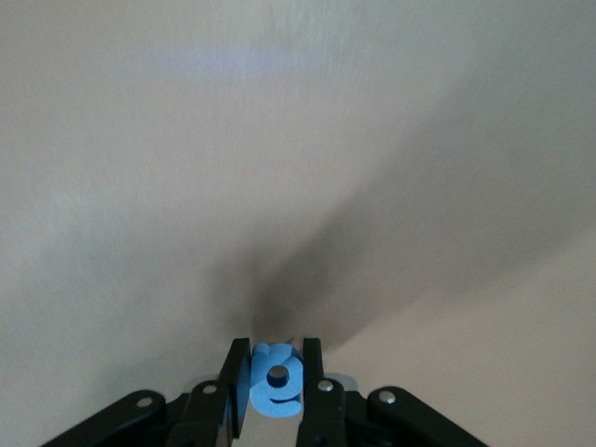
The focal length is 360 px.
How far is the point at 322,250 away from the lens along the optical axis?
0.163 meters

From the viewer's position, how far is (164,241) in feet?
0.508

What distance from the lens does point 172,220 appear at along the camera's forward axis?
153mm

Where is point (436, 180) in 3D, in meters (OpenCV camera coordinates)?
(0.060, -0.020, 0.159)

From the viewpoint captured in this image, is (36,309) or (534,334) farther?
(534,334)

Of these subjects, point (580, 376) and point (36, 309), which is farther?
point (580, 376)

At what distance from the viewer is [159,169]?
0.147 m

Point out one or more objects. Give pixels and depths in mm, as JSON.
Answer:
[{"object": "small blue letter", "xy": [276, 380], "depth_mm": 157}]

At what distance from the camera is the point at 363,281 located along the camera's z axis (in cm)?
16.8

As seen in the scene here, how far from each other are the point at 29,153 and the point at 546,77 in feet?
0.706

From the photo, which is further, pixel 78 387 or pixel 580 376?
pixel 580 376

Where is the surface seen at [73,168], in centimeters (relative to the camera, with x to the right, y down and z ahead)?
(-9.2, -2.3, 14.4)

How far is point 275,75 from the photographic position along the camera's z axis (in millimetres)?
142

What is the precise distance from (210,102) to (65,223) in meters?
0.079

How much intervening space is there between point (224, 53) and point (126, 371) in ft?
0.486

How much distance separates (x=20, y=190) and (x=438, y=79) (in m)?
0.177

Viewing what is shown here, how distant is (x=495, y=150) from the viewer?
158mm

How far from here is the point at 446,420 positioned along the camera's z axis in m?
0.098
